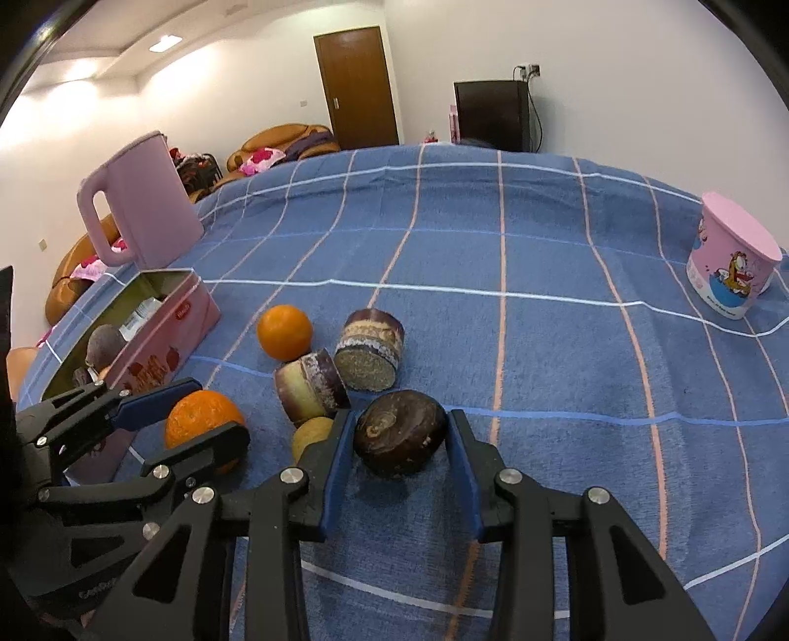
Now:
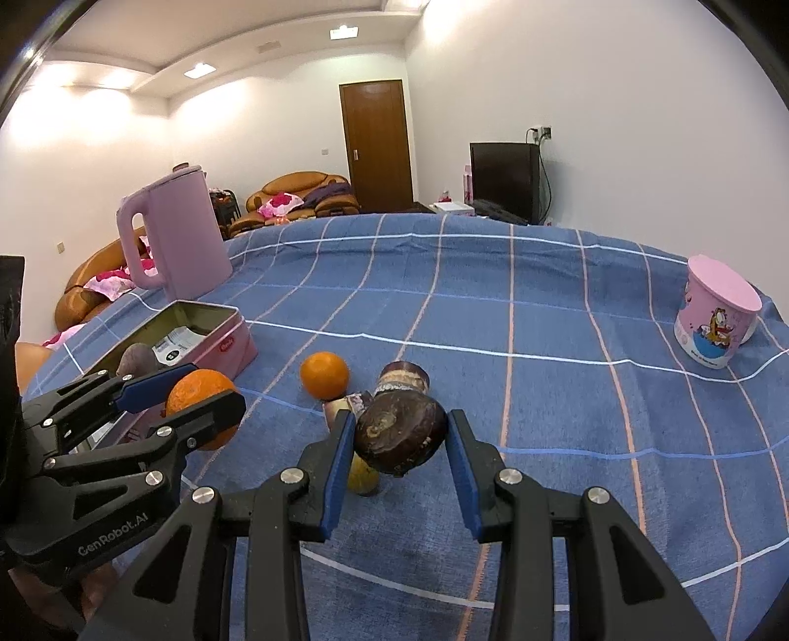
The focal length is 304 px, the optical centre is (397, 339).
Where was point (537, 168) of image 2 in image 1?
[526, 105]
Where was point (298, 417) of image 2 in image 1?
[258, 385]
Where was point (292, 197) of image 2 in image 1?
[273, 152]
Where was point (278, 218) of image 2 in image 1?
[260, 174]
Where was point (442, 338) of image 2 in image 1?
[422, 278]
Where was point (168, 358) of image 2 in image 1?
[134, 335]
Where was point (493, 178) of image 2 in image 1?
[480, 117]
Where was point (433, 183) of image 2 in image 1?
[418, 126]
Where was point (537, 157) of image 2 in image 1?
[526, 94]
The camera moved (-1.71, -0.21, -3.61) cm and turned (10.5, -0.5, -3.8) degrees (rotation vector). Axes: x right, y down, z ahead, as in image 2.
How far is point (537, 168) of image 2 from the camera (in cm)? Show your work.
In image 1: (526, 105)
Lens distortion: too large to triangulate
Depth ≈ 122.3 cm
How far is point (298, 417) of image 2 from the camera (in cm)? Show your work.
In image 1: (258, 385)
Lens distortion: too large to triangulate
Depth ≈ 20.1 cm
